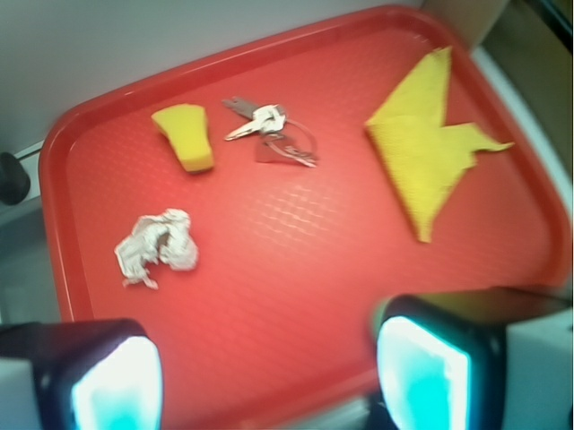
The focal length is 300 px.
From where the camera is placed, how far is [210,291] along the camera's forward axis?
0.752 feet

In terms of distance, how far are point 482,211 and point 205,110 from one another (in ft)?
0.834

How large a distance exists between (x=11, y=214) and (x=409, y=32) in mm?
417

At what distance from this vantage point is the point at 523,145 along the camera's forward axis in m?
0.239

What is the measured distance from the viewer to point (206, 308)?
8.91 inches

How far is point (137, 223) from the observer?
8.97 inches

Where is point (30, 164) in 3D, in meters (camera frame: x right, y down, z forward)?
(-0.227, -0.051, 0.259)

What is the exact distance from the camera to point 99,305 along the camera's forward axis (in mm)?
228

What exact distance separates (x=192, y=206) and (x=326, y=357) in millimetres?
158

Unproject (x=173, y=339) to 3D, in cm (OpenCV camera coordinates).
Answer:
(-7.6, 9.1, 22.2)

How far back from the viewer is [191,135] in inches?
9.08

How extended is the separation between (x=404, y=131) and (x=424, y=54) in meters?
0.105

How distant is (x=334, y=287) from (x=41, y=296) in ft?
0.796

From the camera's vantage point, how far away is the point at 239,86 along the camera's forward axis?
0.883ft

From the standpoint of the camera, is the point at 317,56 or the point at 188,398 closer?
the point at 188,398

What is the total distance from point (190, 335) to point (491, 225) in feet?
0.846

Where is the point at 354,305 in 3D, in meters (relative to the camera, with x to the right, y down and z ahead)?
(0.063, 0.065, 0.224)

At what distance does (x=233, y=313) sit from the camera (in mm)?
225

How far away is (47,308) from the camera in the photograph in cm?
23.2
